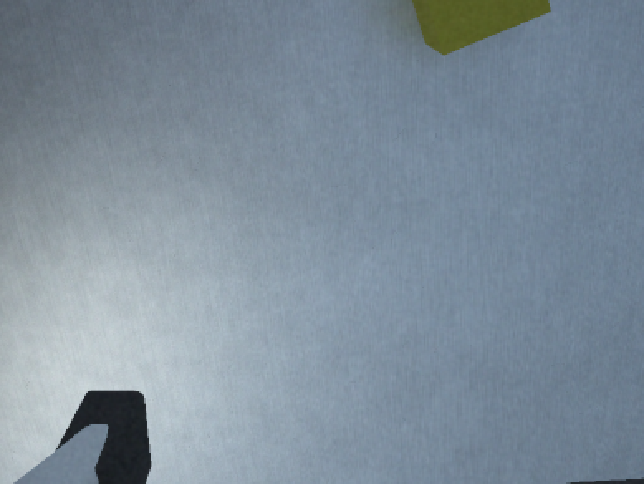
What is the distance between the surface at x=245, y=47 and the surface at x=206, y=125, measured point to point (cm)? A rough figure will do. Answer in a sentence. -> Between the surface at x=245, y=47 and the surface at x=206, y=125, the distance is 5cm.
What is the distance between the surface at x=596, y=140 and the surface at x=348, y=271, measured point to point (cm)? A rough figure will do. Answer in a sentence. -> Between the surface at x=596, y=140 and the surface at x=348, y=271, the distance is 18cm.
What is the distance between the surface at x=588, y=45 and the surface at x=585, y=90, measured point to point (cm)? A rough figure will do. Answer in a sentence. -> Between the surface at x=588, y=45 and the surface at x=585, y=90, the distance is 3cm.
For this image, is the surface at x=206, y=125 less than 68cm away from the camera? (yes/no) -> Yes
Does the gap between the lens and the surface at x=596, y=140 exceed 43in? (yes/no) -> No
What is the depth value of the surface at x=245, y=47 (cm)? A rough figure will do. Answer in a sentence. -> The estimated depth of the surface at x=245, y=47 from the camera is 44cm.
